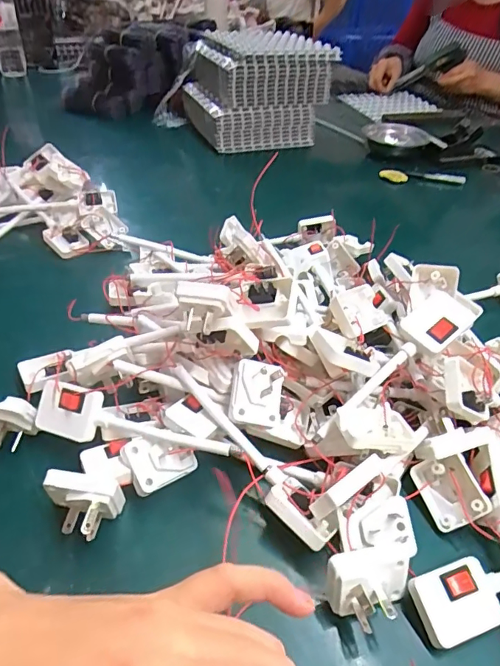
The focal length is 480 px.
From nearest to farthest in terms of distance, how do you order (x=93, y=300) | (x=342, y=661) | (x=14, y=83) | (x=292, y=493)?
1. (x=342, y=661)
2. (x=292, y=493)
3. (x=93, y=300)
4. (x=14, y=83)

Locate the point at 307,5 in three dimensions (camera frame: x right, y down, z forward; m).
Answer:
(0.250, -1.431, 2.097)

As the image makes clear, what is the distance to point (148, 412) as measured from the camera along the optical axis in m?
0.38

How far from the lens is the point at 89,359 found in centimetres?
37.2

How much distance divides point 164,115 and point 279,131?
305 millimetres

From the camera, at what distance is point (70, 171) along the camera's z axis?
25.65 inches

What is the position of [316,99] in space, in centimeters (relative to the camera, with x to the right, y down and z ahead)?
(13.0, -45.6, 93.5)

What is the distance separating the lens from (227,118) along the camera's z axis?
0.89 meters

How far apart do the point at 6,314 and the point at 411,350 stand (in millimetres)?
398

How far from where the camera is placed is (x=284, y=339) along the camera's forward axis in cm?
38.5

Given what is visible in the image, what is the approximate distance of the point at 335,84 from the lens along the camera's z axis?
1.43 m

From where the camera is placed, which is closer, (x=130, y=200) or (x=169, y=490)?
(x=169, y=490)

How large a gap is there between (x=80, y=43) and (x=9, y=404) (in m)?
1.50

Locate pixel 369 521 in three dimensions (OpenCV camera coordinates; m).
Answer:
(0.078, 0.123, 0.313)

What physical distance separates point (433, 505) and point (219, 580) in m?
0.20

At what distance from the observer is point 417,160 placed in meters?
0.93

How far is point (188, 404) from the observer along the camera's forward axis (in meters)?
0.36

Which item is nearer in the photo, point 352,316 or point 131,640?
point 131,640

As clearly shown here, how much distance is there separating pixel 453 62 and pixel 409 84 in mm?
116

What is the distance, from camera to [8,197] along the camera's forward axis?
647mm

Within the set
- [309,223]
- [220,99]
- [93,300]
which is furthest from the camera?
[220,99]

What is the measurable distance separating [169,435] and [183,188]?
94.8 cm

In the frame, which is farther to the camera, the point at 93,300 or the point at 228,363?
the point at 93,300
